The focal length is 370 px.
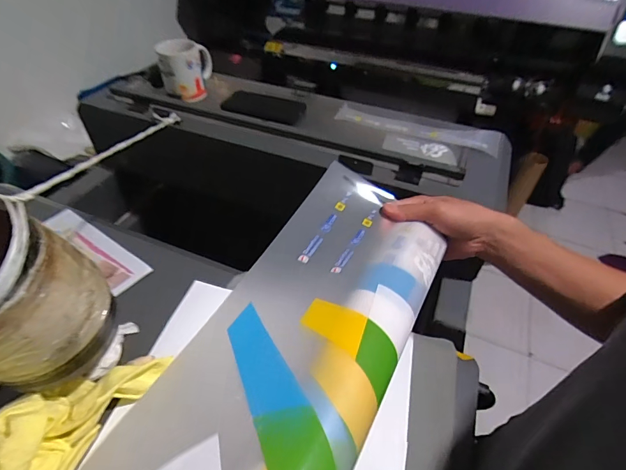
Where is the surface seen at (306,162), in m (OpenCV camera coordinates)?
(-0.011, -0.124, 0.634)

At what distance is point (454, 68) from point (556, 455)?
1.43 m

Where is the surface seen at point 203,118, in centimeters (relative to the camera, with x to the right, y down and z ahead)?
(-20.0, -21.4, 68.0)

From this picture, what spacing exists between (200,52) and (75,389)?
24.95 inches

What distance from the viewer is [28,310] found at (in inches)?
10.84

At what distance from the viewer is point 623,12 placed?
1.14 m

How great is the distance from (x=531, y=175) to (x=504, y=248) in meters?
1.30

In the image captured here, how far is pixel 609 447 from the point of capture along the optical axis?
0.746 feet

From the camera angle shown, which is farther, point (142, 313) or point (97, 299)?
point (142, 313)

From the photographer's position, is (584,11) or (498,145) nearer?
(498,145)

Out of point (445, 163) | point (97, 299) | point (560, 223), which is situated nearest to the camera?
point (97, 299)

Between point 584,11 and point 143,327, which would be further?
point 584,11

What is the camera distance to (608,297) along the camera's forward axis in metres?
0.40

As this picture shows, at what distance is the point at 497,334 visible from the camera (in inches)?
59.58

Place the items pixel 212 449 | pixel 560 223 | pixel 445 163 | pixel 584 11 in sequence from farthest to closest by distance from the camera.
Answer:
pixel 560 223 > pixel 584 11 > pixel 445 163 > pixel 212 449

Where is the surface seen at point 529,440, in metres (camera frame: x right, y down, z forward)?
(0.167, 0.158, 0.285)

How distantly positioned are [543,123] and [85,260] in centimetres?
183.0

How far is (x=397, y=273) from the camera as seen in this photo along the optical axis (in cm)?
37.3

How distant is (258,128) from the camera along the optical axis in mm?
669

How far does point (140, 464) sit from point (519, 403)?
1.51 m

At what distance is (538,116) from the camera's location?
5.149 feet

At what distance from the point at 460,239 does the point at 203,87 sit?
579mm

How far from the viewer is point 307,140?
64.4 cm
